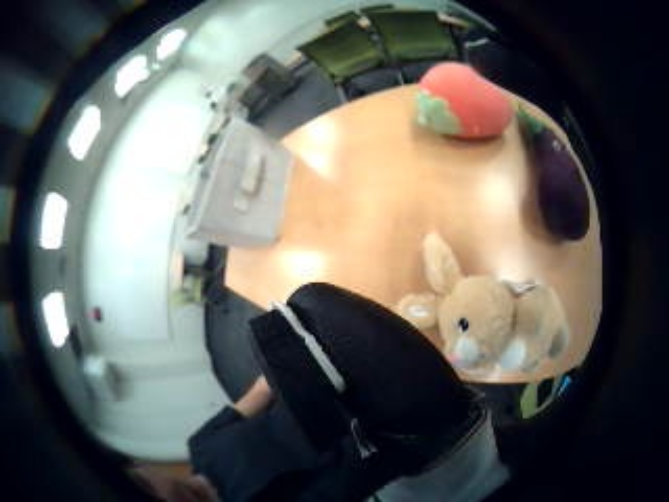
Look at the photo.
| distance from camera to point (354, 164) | 9 inches. |
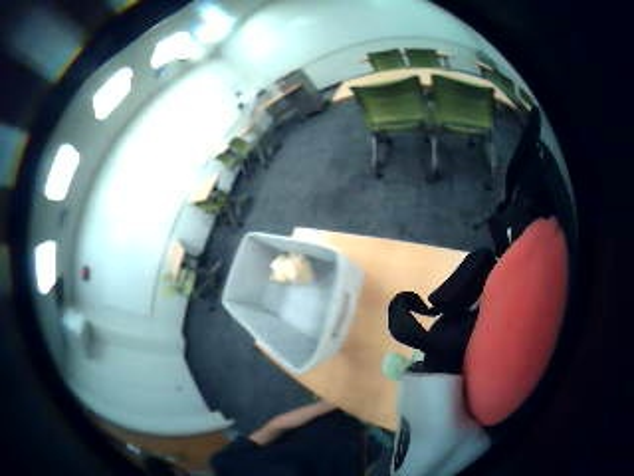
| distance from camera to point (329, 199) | 58 inches. |
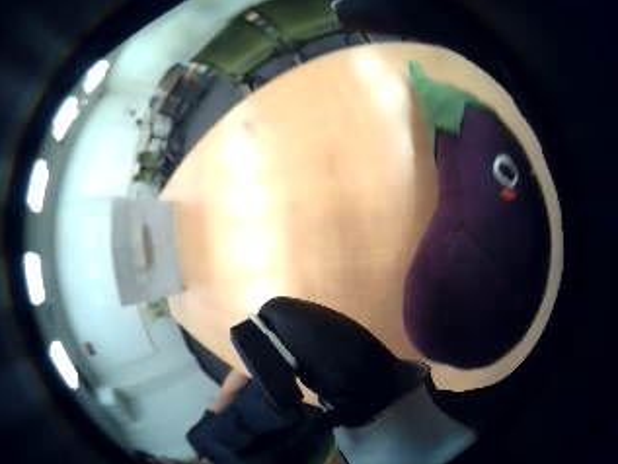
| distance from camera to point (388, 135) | 4 inches. |
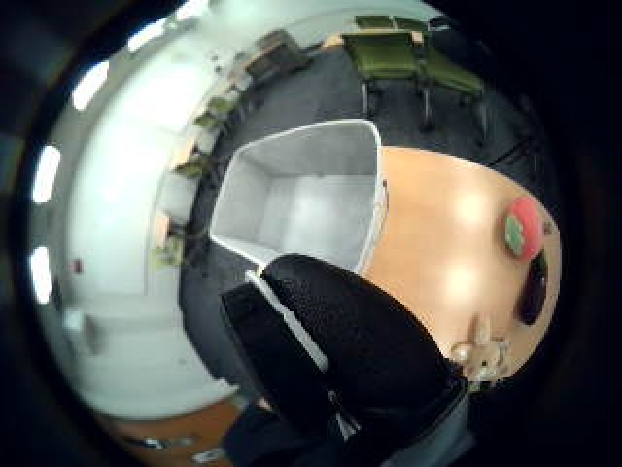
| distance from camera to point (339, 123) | 7 inches. |
